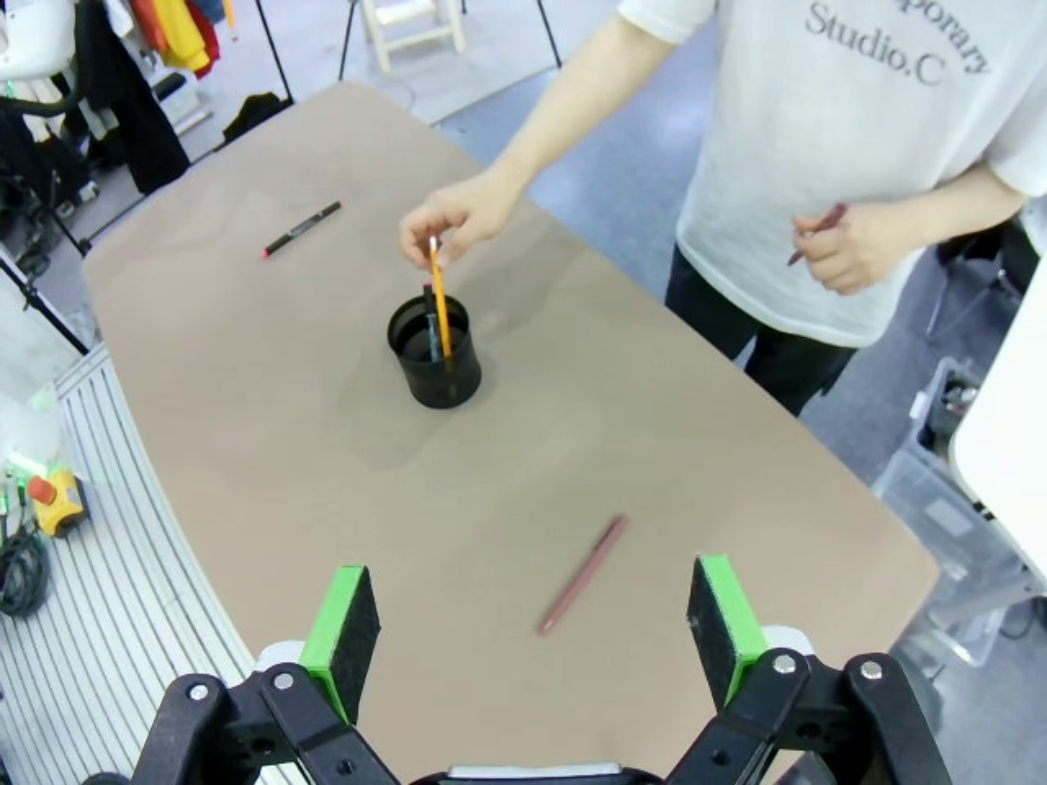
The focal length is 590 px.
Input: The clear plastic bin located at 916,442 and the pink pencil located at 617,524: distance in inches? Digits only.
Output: 49.9
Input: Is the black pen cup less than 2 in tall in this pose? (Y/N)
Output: N
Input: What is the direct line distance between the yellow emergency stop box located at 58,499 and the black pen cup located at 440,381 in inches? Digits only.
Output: 25.7
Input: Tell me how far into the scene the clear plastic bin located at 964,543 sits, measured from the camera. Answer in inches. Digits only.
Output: 53.1
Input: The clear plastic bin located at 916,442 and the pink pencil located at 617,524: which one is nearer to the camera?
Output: pink pencil
